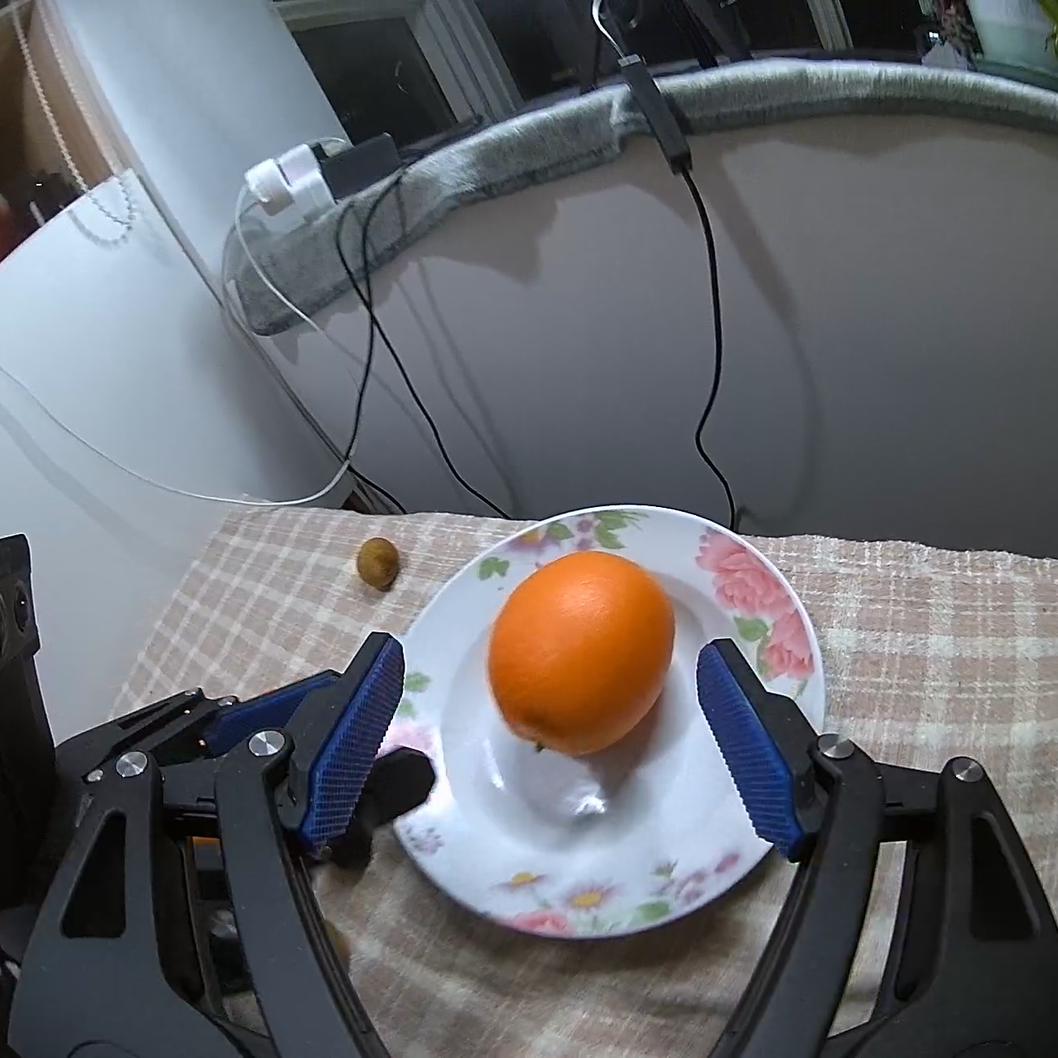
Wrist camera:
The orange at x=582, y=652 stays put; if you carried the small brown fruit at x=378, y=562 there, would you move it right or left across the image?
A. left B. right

B

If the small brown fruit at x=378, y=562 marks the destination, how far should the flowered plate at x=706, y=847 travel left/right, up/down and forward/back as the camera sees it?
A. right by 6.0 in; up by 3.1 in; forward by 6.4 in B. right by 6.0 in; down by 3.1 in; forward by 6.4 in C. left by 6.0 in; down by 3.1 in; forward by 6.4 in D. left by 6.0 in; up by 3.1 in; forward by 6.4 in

D

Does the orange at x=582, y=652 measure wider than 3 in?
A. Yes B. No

B

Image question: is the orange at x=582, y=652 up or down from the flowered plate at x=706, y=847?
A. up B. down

A

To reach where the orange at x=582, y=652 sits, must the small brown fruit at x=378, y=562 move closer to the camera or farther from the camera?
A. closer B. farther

A

